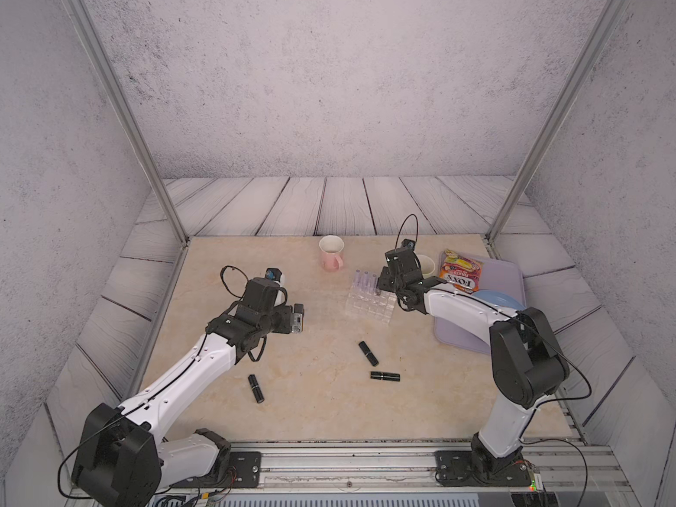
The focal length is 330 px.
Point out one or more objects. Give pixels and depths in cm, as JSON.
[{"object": "aluminium base rail", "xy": [388, 467], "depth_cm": 75.8}, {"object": "pink ceramic mug", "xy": [332, 246], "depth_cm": 108.6}]
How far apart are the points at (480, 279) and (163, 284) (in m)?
1.082
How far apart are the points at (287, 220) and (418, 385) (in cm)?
70.5
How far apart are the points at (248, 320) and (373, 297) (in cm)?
50.4
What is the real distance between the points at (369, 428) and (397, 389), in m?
0.123
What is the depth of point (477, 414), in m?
0.830
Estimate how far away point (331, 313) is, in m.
1.026
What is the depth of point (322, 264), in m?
1.096
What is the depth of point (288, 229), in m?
1.247
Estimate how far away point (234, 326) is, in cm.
58.7
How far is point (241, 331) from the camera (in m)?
0.579
